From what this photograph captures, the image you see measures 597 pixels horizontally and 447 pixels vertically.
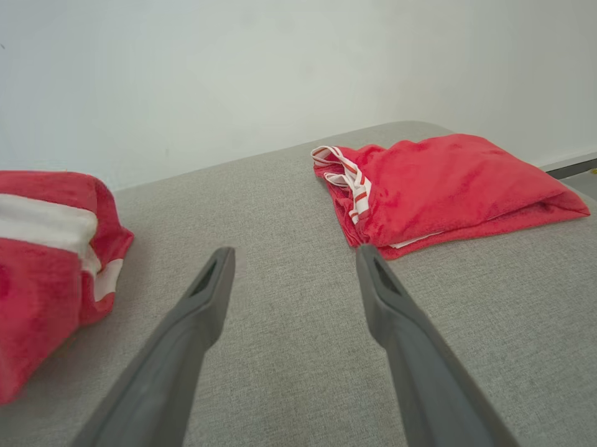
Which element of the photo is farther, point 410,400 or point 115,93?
point 115,93

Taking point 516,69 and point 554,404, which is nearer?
point 554,404

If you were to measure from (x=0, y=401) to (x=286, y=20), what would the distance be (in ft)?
2.098

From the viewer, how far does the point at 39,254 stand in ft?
0.602

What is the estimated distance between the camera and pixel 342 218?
28.1cm

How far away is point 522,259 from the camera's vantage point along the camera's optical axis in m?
0.219

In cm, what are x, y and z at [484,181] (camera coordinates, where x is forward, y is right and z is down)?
(25.8, 15.9, -3.6)

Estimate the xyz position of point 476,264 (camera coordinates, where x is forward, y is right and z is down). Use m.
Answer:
(0.224, 0.135, 0.031)

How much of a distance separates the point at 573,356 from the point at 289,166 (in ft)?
1.138

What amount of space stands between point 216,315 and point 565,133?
1009 millimetres

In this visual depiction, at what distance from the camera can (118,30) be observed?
0.539m

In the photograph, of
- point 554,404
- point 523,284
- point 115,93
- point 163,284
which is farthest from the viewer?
point 115,93

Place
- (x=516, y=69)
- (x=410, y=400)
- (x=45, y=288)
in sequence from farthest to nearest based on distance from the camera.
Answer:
(x=516, y=69), (x=45, y=288), (x=410, y=400)

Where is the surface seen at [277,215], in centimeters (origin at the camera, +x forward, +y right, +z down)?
(31.4, -2.2, -0.9)

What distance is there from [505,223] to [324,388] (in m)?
0.196

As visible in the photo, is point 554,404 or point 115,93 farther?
point 115,93

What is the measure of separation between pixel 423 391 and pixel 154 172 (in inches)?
27.54

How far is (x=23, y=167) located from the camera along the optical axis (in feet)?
2.016

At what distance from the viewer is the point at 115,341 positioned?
8.68 inches

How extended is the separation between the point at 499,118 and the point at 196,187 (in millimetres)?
710

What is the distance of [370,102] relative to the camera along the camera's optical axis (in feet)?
2.164

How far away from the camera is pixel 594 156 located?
2.606 feet

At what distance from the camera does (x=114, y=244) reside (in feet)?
0.929
